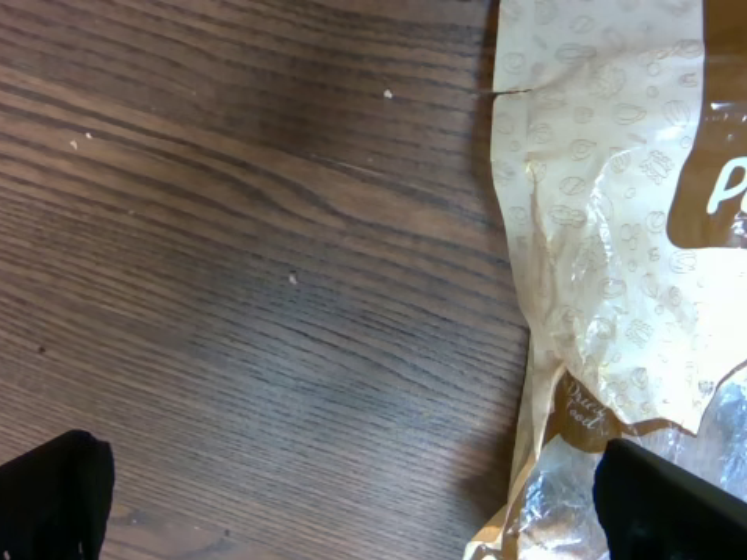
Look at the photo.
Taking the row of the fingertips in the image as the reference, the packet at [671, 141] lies above it.
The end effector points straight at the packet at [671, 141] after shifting 7cm right and 5cm up.
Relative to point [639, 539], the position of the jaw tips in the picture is higher.
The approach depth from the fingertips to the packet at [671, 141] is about 4cm.
